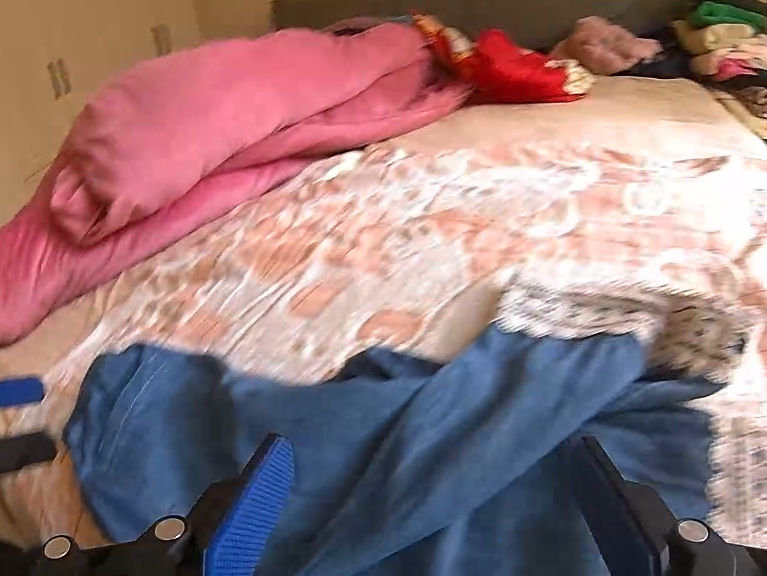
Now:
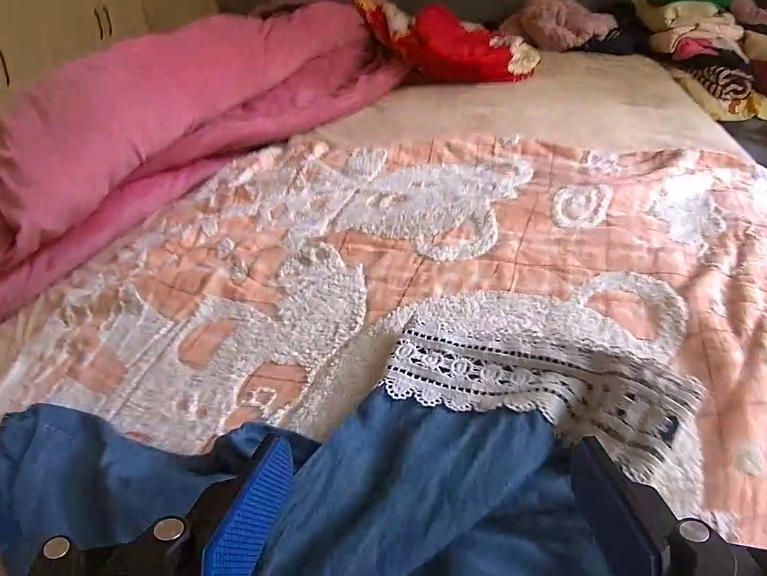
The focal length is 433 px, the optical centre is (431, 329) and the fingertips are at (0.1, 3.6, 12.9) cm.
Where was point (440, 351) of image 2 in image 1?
[542, 297]
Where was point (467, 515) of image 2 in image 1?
[585, 410]
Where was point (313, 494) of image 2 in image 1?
[446, 399]
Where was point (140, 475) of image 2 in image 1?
[268, 391]
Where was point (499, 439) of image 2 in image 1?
[604, 355]
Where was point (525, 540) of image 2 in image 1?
[635, 433]
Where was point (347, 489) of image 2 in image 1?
[478, 393]
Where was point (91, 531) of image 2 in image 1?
[199, 454]
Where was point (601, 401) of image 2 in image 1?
[682, 328]
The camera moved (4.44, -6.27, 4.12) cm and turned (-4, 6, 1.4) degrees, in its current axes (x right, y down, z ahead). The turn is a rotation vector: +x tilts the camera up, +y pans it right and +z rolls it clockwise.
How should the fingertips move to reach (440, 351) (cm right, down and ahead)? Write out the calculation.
Match in image 1: (542, 297)
Lens distortion: small
Corrected for the turn = (542, 297) rotated by (4, -6, -1.4) degrees = (494, 265)
Shift in y = 265 - 351 = -86 px
Pixels from centre = 265 - 329 = -64 px
Depth = (focal length × move down - pixels from centre × move ahead) / shift = (433 × (-6.27) - (-64) × 4.12) / (-86) = (-2714.91 - (-263.68)) / (-86) = -2451.23 / (-86) = 28.5 cm
Right of the camera = (x - centre x) × depth / focal length = (440 - 431) × 28.5 / 433 = 0.6 cm
Down from the camera = (y - centre y) × depth / focal length = (351 - 329) × 28.5 / 433 = 1.4 cm
From the fingertips = (right, down, depth) - fingertips = (0.6, 1.4, 28.5) - (0.1, 3.6, 12.9) = (0.5, -2.2, 15.6) cm
Would the fingertips close on that exact spot? no
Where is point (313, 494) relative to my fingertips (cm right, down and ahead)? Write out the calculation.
Match in image 1: (446, 399)
Lens distortion: too large to triangulate
Estimated depth ≈ 20.4 cm
Right of the camera ≈ -6.0 cm
Down from the camera ≈ 8.4 cm
From the fingertips = (right, down, depth) - fingertips = (-6.0, 8.4, 20.4) - (0.1, 3.6, 12.9) = (-6.1, 4.8, 7.5) cm
Would the fingertips close on that exact spot? no
